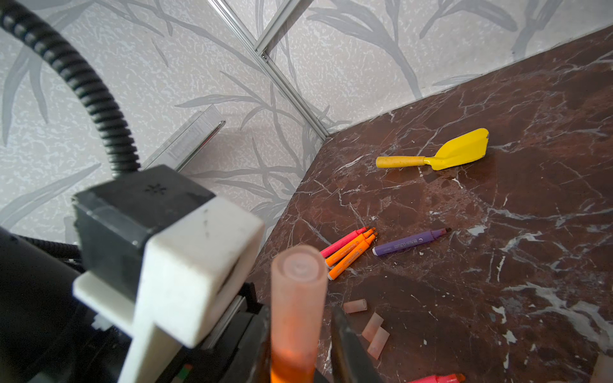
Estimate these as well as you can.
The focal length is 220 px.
gripper to the purple pen: go left or go right? -> Right
gripper to the yellow toy shovel: go left or go right? -> Right
How far to go forward till I'm level with the purple pen? A rough figure will do. -> 8in
How far ahead, along the approach direction, is the yellow toy shovel from the gripper fingers? A rough figure will do. -> 13in
